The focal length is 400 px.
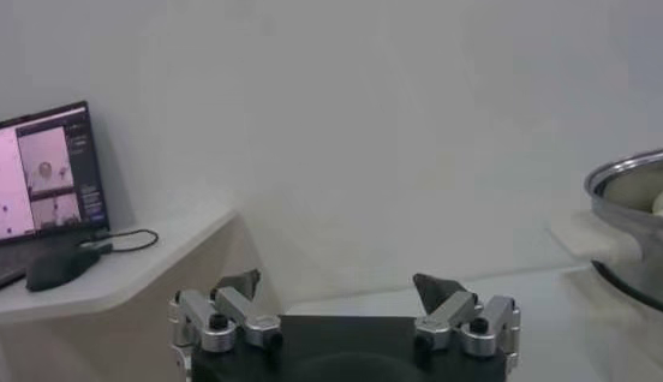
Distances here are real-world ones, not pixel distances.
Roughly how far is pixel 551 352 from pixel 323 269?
383 millimetres

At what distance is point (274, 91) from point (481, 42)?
350 mm

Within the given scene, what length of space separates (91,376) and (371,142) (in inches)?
32.38

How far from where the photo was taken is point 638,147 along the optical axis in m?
0.611

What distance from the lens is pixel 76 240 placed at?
68.3 centimetres

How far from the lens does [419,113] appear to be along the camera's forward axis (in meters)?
0.658

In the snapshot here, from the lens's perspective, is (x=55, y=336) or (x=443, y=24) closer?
(x=443, y=24)

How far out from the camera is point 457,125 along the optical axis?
0.651 metres

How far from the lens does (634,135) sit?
1.996 ft

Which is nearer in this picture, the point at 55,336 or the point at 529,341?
the point at 529,341

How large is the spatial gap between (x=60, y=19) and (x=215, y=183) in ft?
1.438

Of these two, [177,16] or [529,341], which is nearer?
[529,341]

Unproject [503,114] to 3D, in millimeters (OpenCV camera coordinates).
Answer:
(276, -122, 636)

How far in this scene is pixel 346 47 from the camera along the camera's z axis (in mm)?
657

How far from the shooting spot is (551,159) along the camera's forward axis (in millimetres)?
636

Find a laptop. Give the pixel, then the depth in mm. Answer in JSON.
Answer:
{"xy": [28, 180], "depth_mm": 762}

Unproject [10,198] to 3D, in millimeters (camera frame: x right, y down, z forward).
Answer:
(-648, 16, 774)

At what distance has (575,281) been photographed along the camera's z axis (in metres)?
0.375
